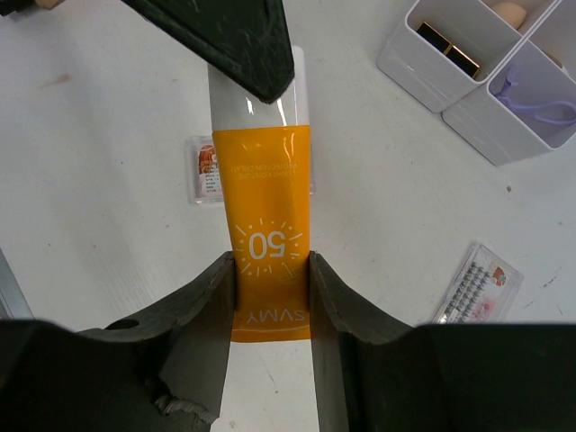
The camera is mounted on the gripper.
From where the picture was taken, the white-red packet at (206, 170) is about 32.9 centimeters away.
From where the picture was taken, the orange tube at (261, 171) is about 12.7 centimeters away.
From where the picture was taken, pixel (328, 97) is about 37.1 centimeters away.
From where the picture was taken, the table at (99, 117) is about 33.2 centimeters away.
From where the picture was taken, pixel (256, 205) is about 12.9 centimeters away.
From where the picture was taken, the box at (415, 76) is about 35.7 centimeters away.
